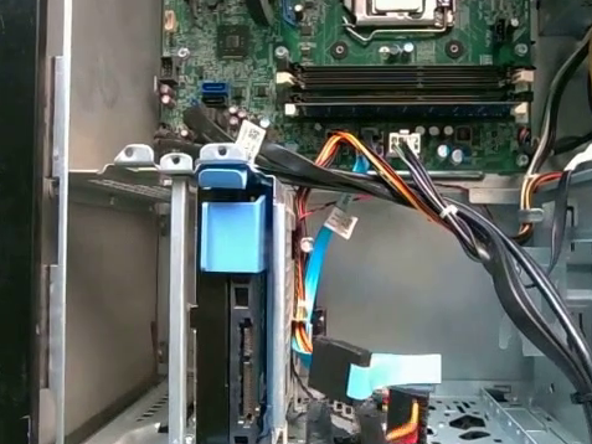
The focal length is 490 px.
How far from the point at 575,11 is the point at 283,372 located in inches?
10.72

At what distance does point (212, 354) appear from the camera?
0.187 metres

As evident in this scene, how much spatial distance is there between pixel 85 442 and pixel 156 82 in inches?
8.39

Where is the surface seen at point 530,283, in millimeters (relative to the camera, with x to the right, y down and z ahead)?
(117, 31, 240)

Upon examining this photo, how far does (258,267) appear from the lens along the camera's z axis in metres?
0.185

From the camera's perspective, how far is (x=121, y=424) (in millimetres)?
226

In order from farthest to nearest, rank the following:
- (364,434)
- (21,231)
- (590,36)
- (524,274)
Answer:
(590,36), (524,274), (21,231), (364,434)

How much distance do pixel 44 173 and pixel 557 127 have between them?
302 millimetres

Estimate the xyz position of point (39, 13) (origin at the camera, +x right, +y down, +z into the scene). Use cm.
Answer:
(-9.1, -7.4, 17.6)

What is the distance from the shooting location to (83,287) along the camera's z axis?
239 millimetres

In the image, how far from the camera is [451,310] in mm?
331

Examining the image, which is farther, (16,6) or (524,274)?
(524,274)

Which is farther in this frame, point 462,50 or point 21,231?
point 462,50

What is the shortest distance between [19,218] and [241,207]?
0.253 ft

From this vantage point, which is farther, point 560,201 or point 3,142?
point 560,201

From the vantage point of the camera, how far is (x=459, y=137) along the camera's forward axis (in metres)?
0.310

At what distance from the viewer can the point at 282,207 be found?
19.3 cm

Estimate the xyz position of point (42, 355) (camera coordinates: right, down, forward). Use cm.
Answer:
(-9.1, 4.8, 17.7)

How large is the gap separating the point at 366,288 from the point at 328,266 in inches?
1.20

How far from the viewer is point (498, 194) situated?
1.045 feet

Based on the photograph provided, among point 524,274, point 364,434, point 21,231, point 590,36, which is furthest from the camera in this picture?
point 590,36

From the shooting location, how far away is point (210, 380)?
0.613ft

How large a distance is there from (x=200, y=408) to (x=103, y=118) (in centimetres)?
15.7
